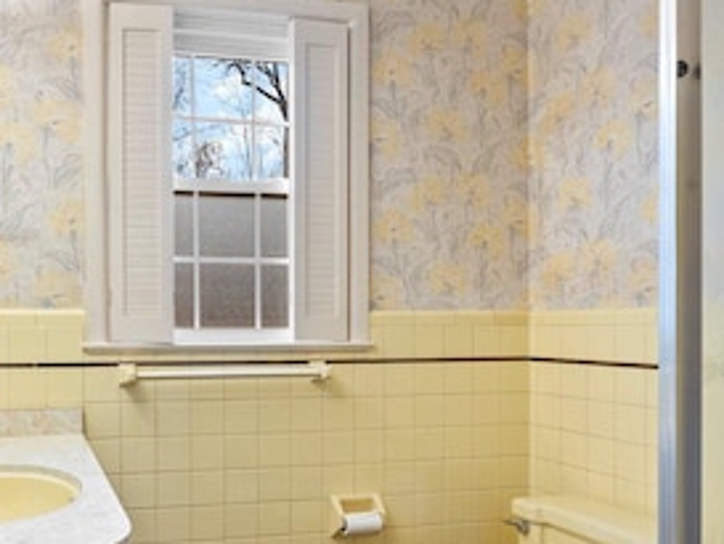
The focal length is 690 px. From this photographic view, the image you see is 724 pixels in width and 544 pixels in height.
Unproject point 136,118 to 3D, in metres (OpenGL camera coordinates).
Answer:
(-0.69, 0.47, -2.06)

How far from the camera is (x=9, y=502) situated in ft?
4.92

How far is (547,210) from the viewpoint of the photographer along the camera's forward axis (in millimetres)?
2581

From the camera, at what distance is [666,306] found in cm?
117

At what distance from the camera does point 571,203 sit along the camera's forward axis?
98.0 inches

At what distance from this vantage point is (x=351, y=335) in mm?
2331

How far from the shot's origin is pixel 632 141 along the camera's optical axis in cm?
231

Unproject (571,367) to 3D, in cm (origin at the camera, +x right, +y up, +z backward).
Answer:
(63, -32, -245)

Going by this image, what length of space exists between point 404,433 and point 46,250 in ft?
4.30

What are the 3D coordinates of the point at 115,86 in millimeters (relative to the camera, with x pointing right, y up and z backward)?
(-751, 563, -2030)

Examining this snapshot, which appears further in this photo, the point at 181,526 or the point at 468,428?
the point at 468,428

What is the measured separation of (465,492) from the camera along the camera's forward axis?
2469 mm

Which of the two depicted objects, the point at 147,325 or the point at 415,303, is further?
the point at 415,303

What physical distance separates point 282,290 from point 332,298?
180mm

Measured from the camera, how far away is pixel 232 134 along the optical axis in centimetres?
235

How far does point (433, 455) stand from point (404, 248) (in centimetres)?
70

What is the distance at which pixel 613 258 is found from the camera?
2345mm

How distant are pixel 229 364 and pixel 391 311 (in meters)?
0.59

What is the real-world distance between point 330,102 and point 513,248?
82 centimetres

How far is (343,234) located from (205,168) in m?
0.51

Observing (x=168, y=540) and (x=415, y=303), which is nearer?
(x=168, y=540)
